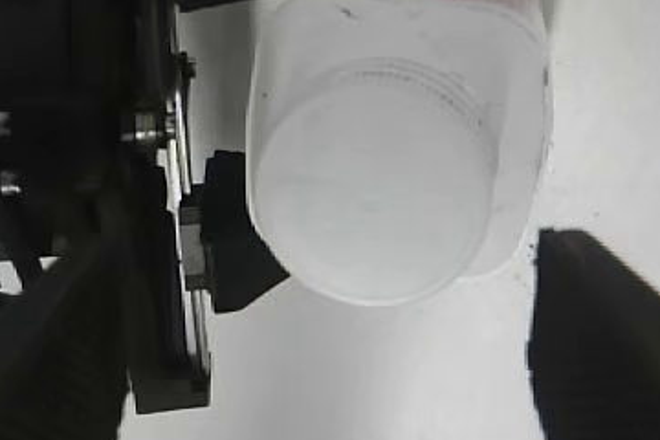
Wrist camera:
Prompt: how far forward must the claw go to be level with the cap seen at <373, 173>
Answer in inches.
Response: 1.0 inches

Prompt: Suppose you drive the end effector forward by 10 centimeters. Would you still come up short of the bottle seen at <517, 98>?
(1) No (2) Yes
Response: 1

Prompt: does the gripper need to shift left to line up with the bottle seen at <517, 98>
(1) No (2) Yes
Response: 1

